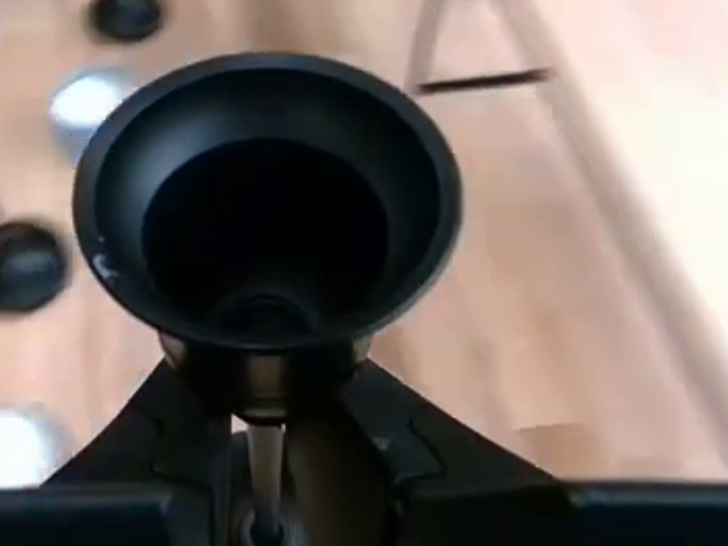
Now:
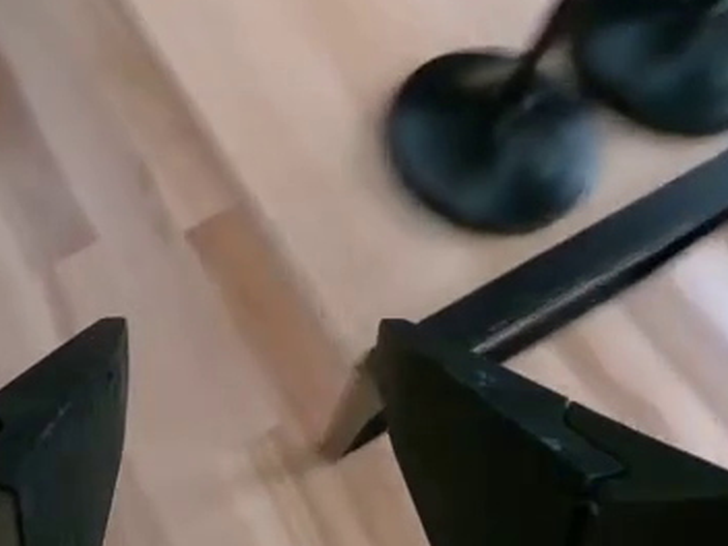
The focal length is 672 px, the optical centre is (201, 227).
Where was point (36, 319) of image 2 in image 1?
hidden
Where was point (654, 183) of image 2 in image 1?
out of view
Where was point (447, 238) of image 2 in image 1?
out of view
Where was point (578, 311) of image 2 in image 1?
out of view
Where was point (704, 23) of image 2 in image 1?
out of view
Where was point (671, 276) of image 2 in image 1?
out of view
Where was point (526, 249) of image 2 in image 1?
out of view
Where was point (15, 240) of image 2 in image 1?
hidden
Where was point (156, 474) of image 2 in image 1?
out of view
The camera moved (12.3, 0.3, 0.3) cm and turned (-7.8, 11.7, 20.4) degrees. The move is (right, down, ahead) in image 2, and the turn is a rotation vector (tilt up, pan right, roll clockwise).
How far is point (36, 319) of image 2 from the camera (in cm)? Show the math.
Match in image 1: hidden, so can't triangulate
Depth ≈ 37.2 cm
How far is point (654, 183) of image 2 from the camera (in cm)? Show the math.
Match in image 1: out of view, so can't triangulate
Depth ≈ 21.5 cm
